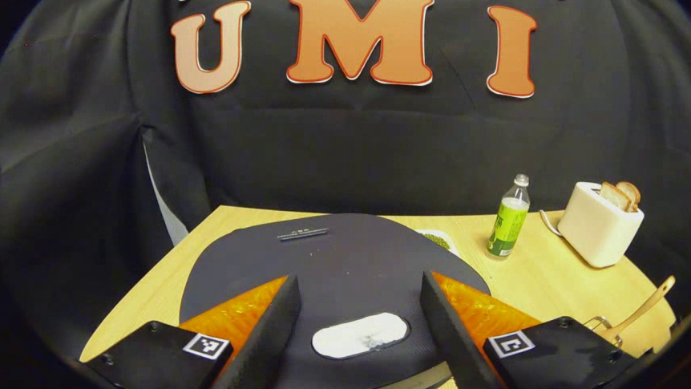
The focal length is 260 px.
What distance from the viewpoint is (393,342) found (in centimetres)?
12.0

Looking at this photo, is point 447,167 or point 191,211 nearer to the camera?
point 447,167

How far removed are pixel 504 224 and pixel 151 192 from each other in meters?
1.20

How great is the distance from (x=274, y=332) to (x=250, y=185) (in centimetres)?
76.5

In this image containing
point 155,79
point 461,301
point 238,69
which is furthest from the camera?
point 155,79

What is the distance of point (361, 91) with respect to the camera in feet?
1.98

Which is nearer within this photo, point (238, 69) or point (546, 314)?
point (546, 314)

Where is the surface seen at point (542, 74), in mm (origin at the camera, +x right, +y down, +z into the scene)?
(563, -375, 492)

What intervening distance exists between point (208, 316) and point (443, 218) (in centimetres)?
69.8

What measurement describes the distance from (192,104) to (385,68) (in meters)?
0.63

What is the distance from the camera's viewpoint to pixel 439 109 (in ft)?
1.96

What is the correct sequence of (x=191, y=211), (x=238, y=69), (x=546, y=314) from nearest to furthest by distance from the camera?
(x=546, y=314)
(x=238, y=69)
(x=191, y=211)

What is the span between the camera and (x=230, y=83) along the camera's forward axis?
24.82 inches

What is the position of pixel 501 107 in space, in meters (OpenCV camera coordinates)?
(0.426, -0.262, 0.567)

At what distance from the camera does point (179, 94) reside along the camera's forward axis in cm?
72.2

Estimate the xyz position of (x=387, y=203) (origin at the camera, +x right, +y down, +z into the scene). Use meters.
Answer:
(0.126, 0.031, 0.762)

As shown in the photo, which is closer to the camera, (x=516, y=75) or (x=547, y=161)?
(x=516, y=75)

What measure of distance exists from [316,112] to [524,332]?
0.68 m

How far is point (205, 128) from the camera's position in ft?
2.39

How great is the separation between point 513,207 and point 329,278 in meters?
0.43

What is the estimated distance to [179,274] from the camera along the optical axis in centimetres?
46.2

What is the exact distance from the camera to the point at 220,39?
55.9 centimetres

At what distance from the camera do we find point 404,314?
0.467ft
